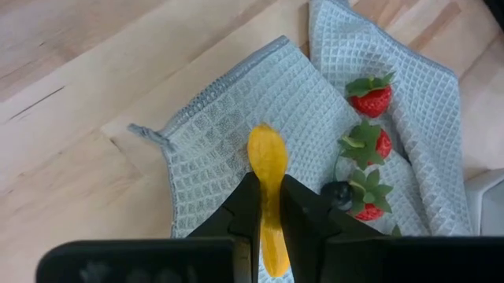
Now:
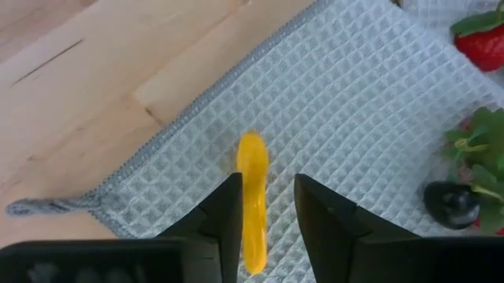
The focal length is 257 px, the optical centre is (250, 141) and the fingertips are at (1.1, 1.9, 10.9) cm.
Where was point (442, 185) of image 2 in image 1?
[332, 184]
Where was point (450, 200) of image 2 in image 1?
[336, 194]
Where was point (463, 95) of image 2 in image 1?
[347, 120]
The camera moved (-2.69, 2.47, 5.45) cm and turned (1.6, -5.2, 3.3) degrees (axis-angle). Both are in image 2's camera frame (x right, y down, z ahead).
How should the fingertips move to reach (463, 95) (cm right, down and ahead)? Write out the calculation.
In image 1: (347, 120)
Lens distortion: small
Corrected for the turn = (347, 120) rotated by (-1.6, 5.2, -3.3) degrees = (373, 120)
Disparity in x = 373 - 463 = -90 px
Pixels from centre = 373 - 250 = 123 px
Depth = (focal length · move right - pixels from centre · move ahead) / disparity = (257 · (-2.69) - 123 · 5.45) / (-90) = (-691.33 - 670.35) / (-90) = -1361.68 / (-90) = 15.1 cm
Right of the camera ≈ 12.7 cm
Down from the camera ≈ -2.7 cm
From the fingertips = (right, down, depth) - fingertips = (12.7, -2.7, 15.1) - (1.1, 1.9, 10.9) = (11.6, -4.6, 4.2) cm
Would closing now pinch that exact spot? no
